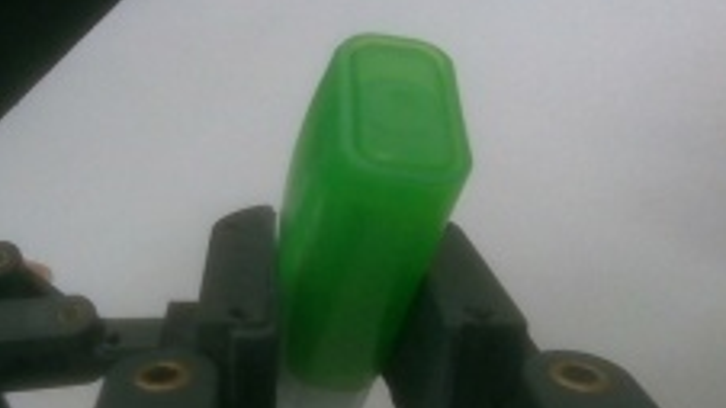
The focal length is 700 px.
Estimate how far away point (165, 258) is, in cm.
29.0
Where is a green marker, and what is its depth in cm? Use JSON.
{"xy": [383, 149], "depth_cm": 7.3}
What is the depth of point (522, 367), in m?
0.073
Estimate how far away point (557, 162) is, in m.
0.220
